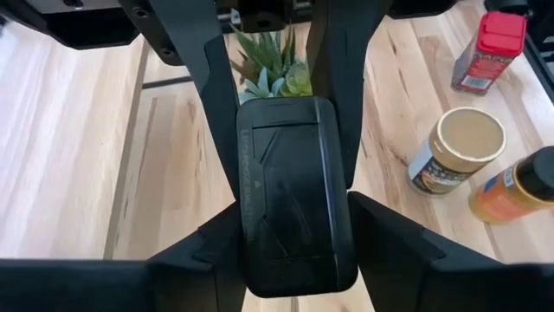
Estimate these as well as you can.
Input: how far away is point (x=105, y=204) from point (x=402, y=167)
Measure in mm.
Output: About 335 millimetres
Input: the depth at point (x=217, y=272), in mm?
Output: About 60 millimetres
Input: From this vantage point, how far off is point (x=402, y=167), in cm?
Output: About 36.5 centimetres
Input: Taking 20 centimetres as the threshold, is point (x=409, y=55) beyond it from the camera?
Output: Yes
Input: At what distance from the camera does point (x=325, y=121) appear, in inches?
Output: About 3.3 inches
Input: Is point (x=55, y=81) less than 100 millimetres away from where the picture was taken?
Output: No
